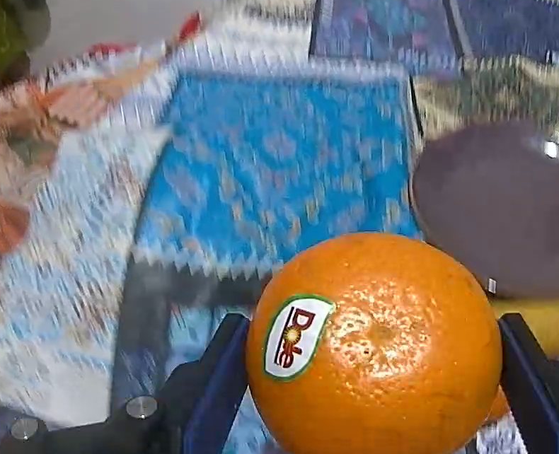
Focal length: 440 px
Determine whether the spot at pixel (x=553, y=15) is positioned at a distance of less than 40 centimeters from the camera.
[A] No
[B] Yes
A
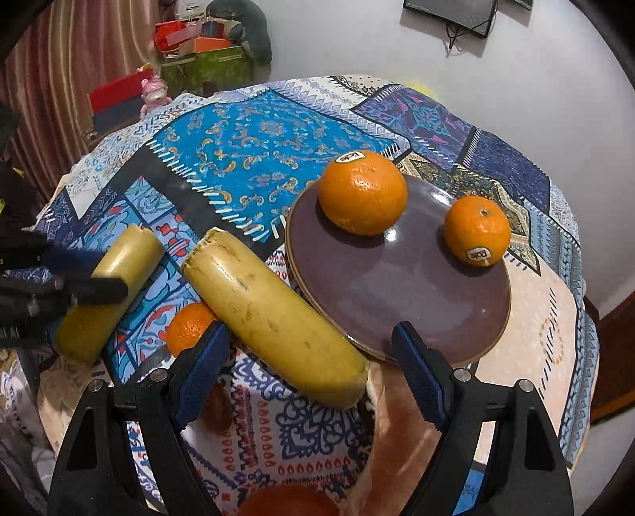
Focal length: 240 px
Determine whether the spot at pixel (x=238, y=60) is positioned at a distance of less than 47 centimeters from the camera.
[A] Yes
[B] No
B
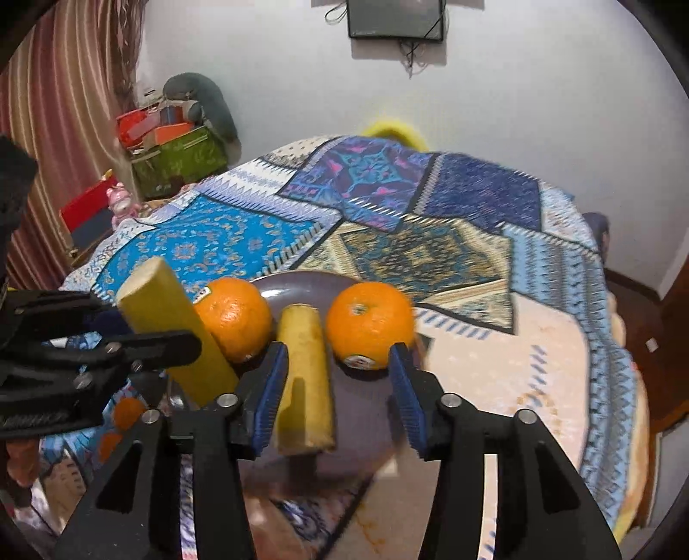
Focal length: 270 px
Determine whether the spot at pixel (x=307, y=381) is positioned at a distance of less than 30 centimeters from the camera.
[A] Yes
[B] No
A
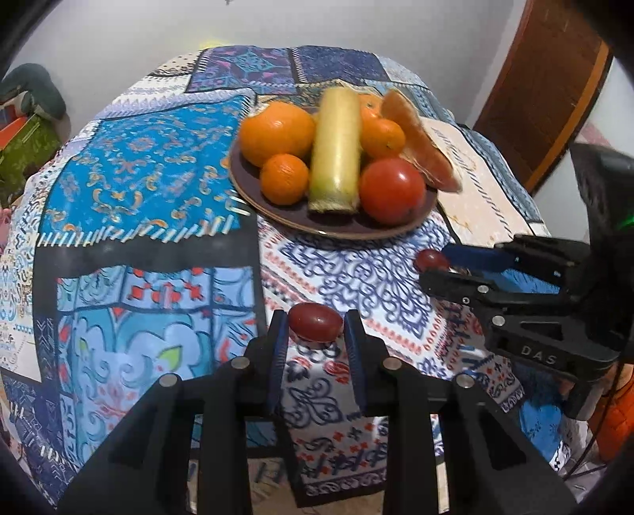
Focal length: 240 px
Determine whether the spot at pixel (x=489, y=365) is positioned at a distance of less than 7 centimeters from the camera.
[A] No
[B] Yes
A
